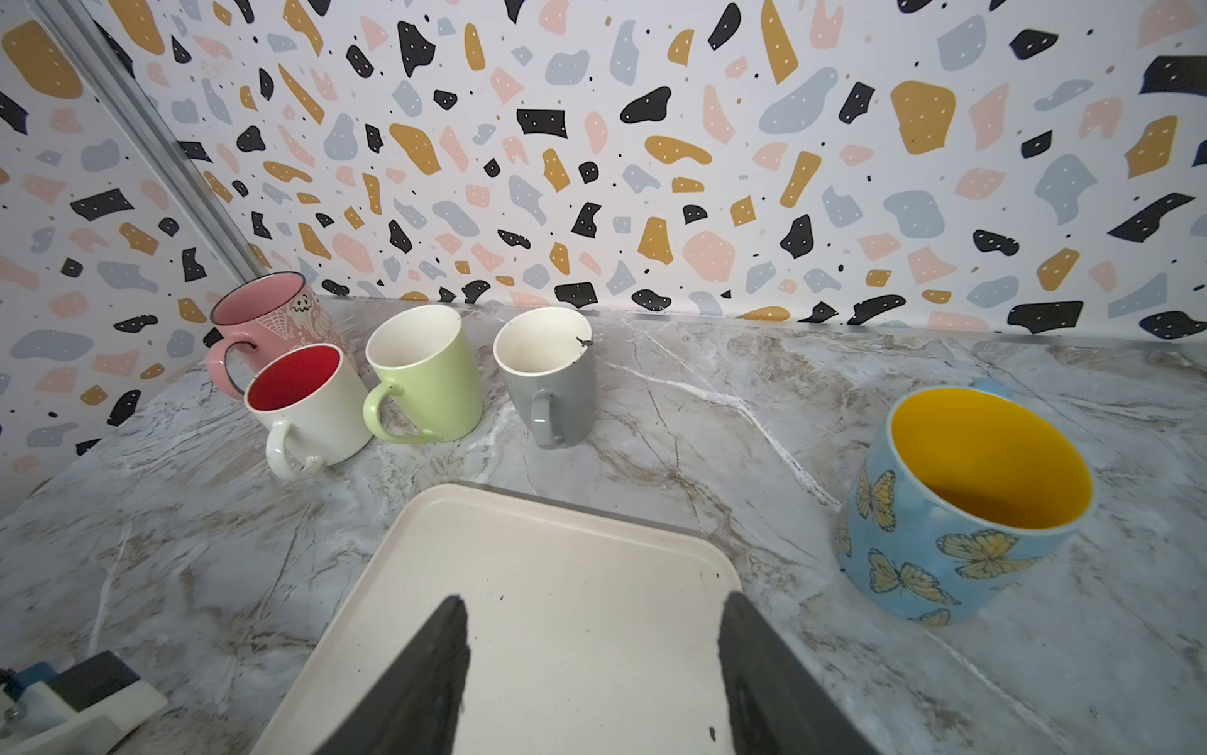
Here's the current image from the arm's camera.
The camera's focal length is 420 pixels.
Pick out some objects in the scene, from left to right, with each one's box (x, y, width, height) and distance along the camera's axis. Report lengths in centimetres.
- pink mug: [207, 271, 143, 130], 39.4 cm
- white plastic tray: [252, 484, 489, 271], 28.0 cm
- light green mug: [363, 305, 120, 139], 40.4 cm
- gray and white mug: [493, 307, 104, 142], 38.3 cm
- blue butterfly mug: [835, 381, 258, 245], 26.6 cm

